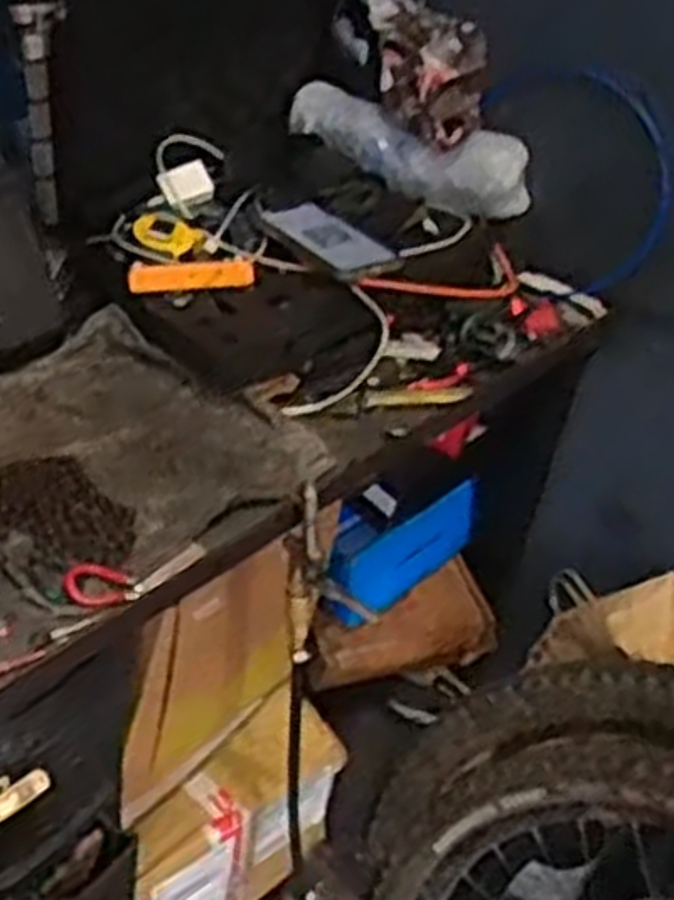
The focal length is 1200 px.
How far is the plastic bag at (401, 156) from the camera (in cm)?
119.6
